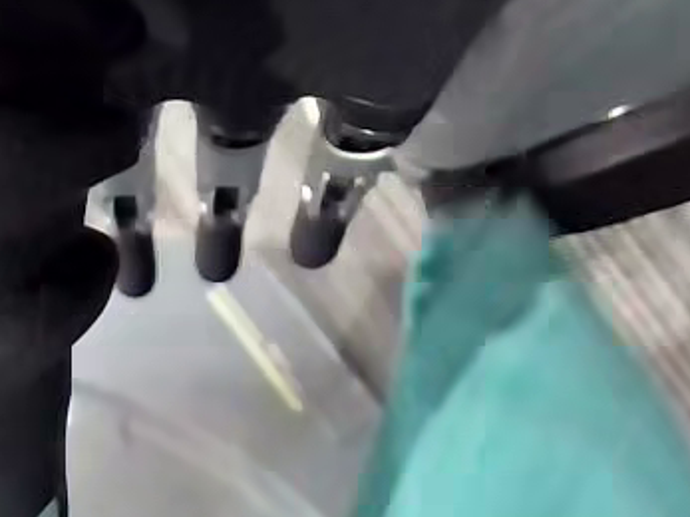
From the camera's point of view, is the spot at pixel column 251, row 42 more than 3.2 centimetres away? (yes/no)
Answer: yes
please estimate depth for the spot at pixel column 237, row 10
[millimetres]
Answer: 70 millimetres.
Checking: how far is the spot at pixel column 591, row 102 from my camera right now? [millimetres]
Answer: Estimated at 213 millimetres.
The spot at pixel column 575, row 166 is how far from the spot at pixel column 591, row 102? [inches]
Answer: Around 3.5 inches, point to point.
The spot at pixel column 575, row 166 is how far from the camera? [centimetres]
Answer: 29.8 centimetres.
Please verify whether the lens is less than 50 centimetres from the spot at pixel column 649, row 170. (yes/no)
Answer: yes
